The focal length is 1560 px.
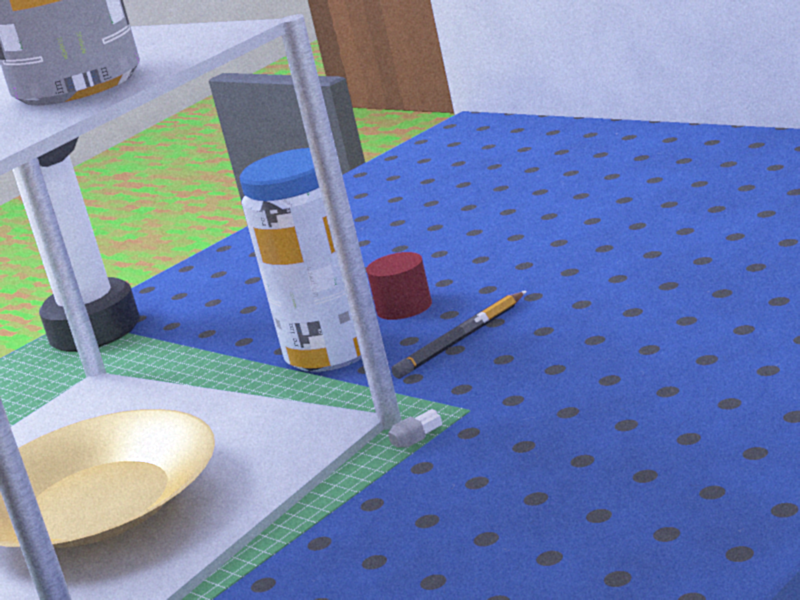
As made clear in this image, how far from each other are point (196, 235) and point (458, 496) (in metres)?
2.955

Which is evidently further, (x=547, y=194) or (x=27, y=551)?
(x=547, y=194)

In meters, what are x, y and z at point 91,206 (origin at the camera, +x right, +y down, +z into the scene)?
(-0.837, -0.254, 4.235)

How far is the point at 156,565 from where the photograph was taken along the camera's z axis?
0.913 meters

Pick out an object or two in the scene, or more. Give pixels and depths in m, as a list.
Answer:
- cylinder [399, 285]: 1.175 m
- jar [299, 261]: 1.088 m

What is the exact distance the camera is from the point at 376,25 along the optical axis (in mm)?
4355

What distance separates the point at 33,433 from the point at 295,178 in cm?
26.7

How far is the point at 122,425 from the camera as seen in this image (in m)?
1.058

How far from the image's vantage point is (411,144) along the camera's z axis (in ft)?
5.215

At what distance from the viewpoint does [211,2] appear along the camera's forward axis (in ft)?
16.635

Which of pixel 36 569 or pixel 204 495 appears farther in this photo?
pixel 204 495

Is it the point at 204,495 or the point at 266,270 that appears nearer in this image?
the point at 204,495

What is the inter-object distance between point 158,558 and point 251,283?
1.438 ft

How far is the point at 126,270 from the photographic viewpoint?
12.122 ft

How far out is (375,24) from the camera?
4.356 meters

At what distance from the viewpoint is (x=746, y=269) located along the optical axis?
113.4 centimetres

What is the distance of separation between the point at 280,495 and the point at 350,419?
9.4 centimetres

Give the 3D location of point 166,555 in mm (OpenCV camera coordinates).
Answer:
(-138, 151, 921)
